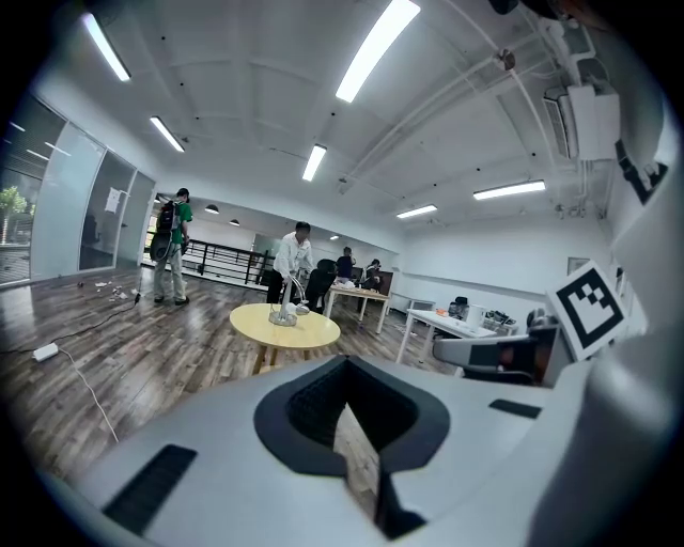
The nearer to the camera, of the spot at (425, 151) and the spot at (392, 225), is the spot at (425, 151).
The spot at (370, 239) appears at a camera distance of 5.3 m.
In the comparison between the spot at (464, 292) and the spot at (398, 228), the closer to the camera is the spot at (464, 292).
